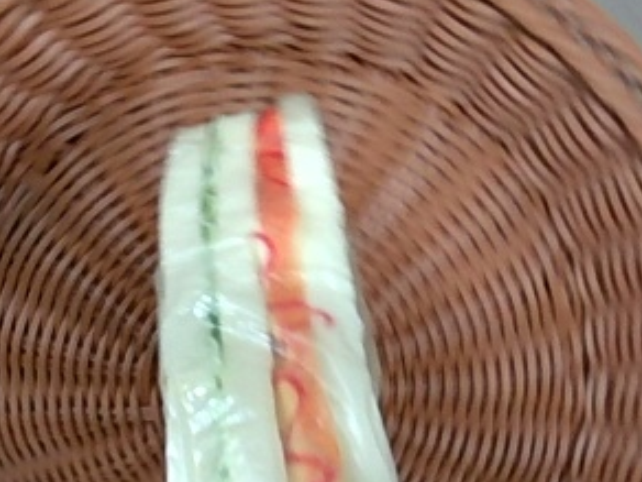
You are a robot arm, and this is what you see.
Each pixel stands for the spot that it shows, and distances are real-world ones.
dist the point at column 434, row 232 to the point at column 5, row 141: 14 cm
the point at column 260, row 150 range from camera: 26 cm
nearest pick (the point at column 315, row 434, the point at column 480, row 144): The point at column 315, row 434
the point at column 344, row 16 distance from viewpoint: 26 cm
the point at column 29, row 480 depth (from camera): 29 cm
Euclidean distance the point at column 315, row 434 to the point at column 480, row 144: 13 cm
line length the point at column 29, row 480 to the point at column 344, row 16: 19 cm
